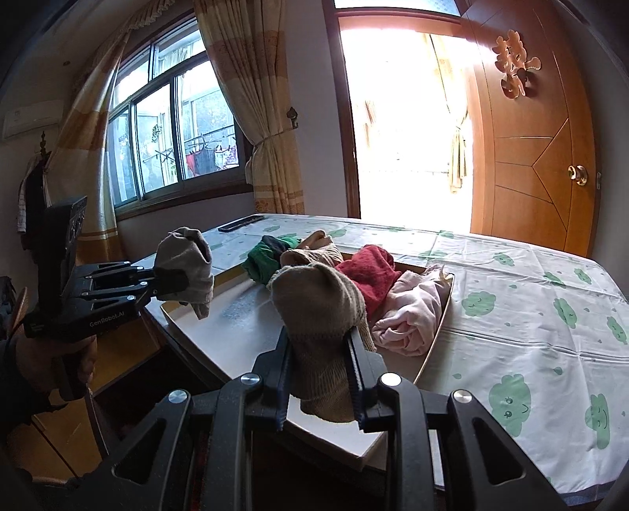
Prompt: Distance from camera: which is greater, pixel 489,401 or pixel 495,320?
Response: Pixel 495,320

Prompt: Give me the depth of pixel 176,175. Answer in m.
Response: Roughly 1.437 m

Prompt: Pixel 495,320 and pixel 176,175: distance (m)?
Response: Roughly 1.886 m

